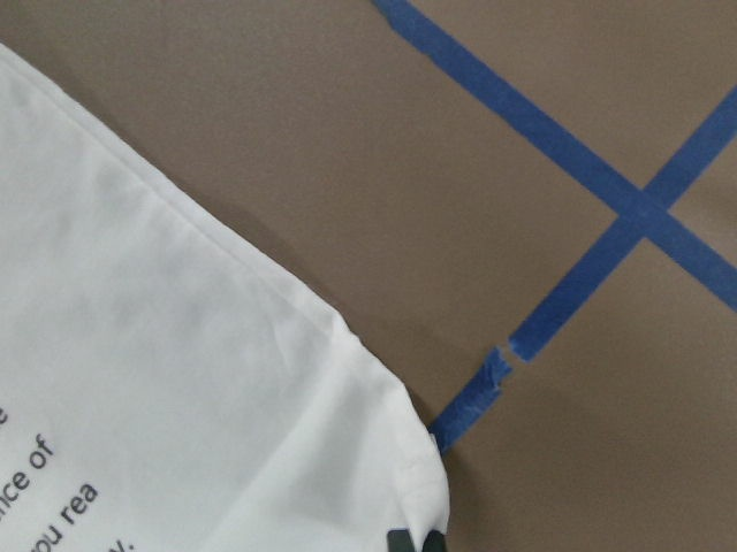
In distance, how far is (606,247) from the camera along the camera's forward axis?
0.168 metres

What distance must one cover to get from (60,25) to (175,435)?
155 millimetres

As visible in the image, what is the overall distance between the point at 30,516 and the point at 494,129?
0.706 ft

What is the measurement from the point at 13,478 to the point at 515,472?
181 mm

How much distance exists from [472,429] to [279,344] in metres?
0.070

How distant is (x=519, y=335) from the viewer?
0.565 feet

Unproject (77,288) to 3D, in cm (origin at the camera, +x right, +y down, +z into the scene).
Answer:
(-10.5, 0.5, 19.1)

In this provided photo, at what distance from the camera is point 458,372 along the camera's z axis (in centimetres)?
17.5

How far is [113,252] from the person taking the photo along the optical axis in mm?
189

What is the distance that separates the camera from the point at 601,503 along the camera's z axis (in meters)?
0.169

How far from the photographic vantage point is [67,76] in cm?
19.4

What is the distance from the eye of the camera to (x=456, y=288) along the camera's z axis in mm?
175

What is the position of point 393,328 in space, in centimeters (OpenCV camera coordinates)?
(0.8, 1.8, 17.8)

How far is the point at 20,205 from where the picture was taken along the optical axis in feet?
0.638

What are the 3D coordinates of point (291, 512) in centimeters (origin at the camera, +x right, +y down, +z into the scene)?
(-2.6, 8.1, 18.0)

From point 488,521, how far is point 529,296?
0.246 feet

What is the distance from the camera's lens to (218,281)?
184 mm

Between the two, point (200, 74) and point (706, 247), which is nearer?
point (706, 247)

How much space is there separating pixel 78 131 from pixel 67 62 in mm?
27

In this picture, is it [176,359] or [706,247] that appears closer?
[706,247]

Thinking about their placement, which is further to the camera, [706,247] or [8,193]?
[8,193]
